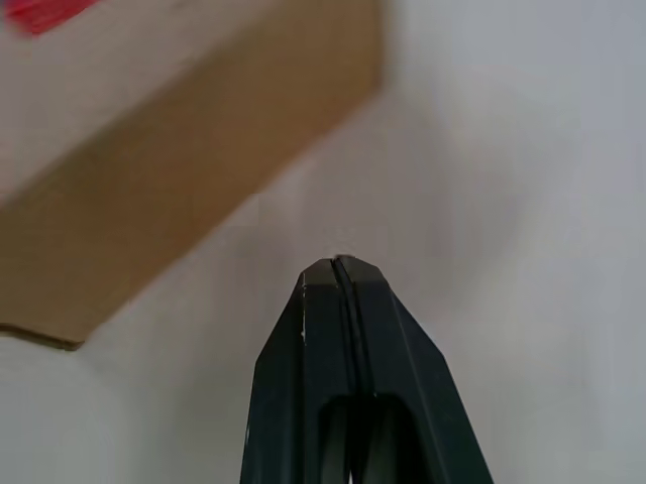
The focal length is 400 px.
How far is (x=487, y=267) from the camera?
0.378 ft

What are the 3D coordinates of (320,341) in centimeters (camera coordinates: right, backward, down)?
(0.1, -6.2, 1.6)

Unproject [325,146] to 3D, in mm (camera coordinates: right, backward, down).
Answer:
(3, -139, -33)

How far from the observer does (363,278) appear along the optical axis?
0.240ft

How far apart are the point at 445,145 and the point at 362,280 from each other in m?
0.08

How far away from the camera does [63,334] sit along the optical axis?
115 mm

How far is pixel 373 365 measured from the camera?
0.06 metres

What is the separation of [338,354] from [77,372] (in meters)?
0.10

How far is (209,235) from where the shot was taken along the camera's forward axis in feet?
0.41

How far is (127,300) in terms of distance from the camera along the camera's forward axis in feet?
0.39

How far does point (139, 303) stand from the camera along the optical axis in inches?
4.69

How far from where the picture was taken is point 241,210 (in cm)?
12.9

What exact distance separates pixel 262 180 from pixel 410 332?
80 millimetres

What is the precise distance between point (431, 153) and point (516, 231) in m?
0.04

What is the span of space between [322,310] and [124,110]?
0.179 feet

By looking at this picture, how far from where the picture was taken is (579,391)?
0.10 m

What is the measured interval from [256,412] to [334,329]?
17 millimetres

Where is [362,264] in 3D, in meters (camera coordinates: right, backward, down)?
(0.010, -0.081, 0.005)

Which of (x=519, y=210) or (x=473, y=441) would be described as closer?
(x=473, y=441)
